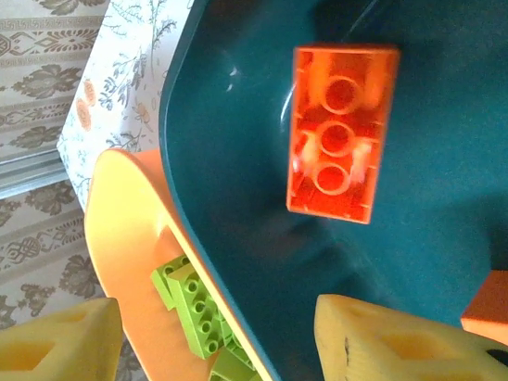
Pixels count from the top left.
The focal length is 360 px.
If this photo were cut into a left photo and a right photo, which one, right or left, would the dark teal bowl located at x=430, y=246 mostly fit into? Right.
To hide the part of the floral cloth located at x=113, y=114, which half of the photo should you cover, the left or right? Left.
In an unaltered print of this photo, which half, right or left, should you tell a friend to check for the part of the floral cloth located at x=113, y=114? Left.
